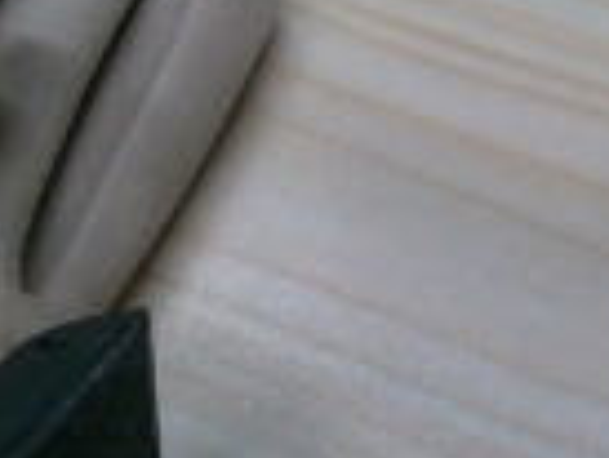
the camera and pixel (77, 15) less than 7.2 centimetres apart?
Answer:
no
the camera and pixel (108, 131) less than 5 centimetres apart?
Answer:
no
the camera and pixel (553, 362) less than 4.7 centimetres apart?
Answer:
no
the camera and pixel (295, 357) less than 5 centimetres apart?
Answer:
no
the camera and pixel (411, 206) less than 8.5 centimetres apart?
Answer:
no
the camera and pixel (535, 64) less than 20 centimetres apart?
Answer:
yes
